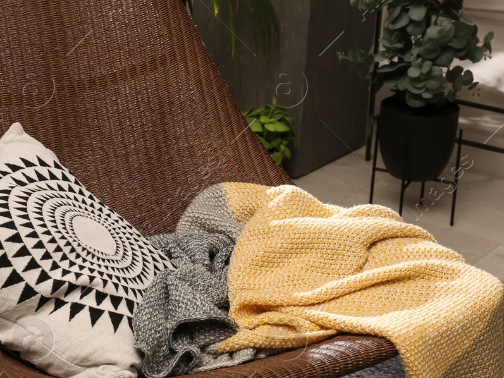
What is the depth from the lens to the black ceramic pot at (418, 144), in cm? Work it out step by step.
Edges: (396, 96), (396, 178)
Real size across the view ≈ 23.4 cm
Apparent size = 178 − 96 = 82 px
Focal length ≈ 970 px
Depth = focal length × real size ÷ apparent size = 970 × 23.4 ÷ 82 = 276.8 cm
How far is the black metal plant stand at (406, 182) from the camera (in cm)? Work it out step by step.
Edges: (375, 127), (453, 225)
Real size across the view ≈ 37.0 cm
Apparent size = √((453 − 375)² + (225 − 127)²) = 125 px
Depth = focal length × real size ÷ apparent size = 970 × 37.0 ÷ 125 = 287.1 cm
